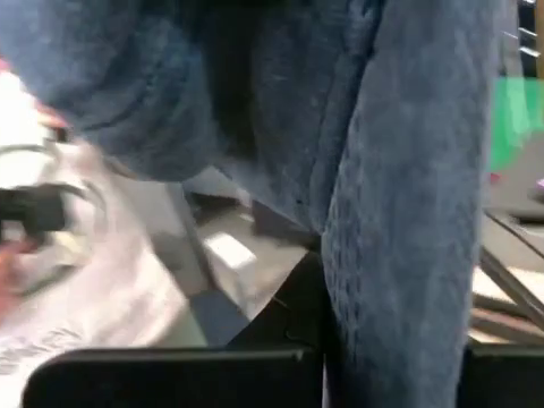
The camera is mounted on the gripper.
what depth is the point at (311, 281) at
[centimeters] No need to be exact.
8 centimeters

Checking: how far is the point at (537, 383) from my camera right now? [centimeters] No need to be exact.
3 centimeters

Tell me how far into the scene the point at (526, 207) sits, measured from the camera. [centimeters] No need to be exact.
74 centimeters

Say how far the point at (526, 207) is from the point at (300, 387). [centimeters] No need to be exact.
89 centimeters

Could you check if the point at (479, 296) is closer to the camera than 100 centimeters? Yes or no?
yes

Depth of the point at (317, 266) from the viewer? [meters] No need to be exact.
0.09 meters

